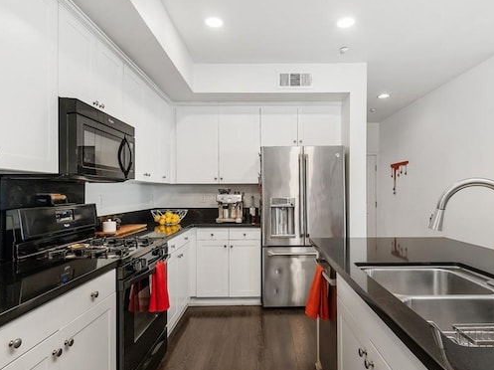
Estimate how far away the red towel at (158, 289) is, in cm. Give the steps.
Edge pixels: (162, 260), (158, 312)
True size ≈ 35.7 cm
Apparent size = √((162 - 158)² + (312 - 260)²) = 52 px
Focal length ≈ 320 px
Distance = focal length · true size / apparent size = 320 · 35.7 / 52 = 219.7 cm
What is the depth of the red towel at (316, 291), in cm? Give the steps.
Edge pixels: (317, 263), (317, 318)
True size ≈ 33.2 cm
Apparent size = 318 - 263 = 55 px
Distance = focal length · true size / apparent size = 320 · 33.2 / 55 = 193.2 cm
